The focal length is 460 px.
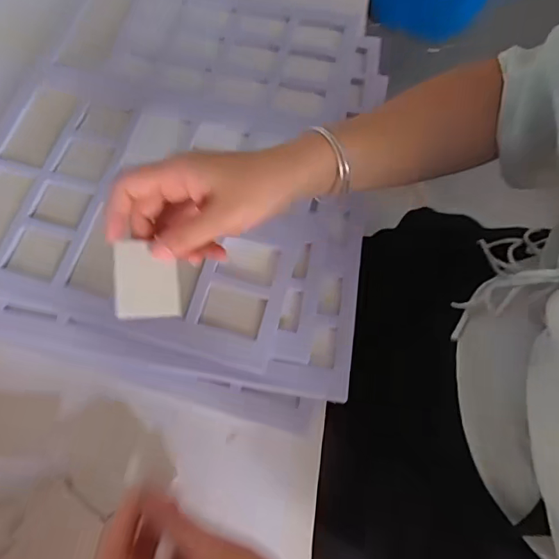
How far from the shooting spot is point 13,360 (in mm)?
421

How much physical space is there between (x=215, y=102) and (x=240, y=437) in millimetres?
358

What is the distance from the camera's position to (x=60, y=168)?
45.0cm

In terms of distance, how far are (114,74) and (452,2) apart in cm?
132.3

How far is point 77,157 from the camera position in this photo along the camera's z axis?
45.7 cm

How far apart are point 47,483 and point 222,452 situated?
0.498ft

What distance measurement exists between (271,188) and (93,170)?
0.780 feet

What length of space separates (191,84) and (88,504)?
1.435 ft

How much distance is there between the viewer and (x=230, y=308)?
415 mm

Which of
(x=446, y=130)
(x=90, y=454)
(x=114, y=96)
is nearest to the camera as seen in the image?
(x=446, y=130)

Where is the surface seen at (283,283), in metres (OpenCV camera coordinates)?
(0.002, 0.003, 0.435)

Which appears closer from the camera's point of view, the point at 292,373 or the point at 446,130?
the point at 446,130

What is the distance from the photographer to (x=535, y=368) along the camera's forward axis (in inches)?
13.18

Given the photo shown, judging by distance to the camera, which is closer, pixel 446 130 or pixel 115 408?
pixel 446 130

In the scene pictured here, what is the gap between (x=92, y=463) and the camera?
0.398 metres

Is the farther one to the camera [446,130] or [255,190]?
[446,130]

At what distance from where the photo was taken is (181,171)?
0.991 feet

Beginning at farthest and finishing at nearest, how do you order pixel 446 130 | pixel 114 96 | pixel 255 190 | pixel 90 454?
pixel 114 96
pixel 90 454
pixel 446 130
pixel 255 190

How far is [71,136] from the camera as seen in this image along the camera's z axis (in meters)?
0.465

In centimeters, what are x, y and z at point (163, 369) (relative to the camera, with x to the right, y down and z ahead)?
(-10.8, 8.3, 42.3)

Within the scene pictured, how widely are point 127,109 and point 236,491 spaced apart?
404 mm

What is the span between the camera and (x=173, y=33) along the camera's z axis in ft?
1.747

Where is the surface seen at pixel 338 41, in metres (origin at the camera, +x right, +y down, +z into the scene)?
(0.067, -0.278, 0.541)
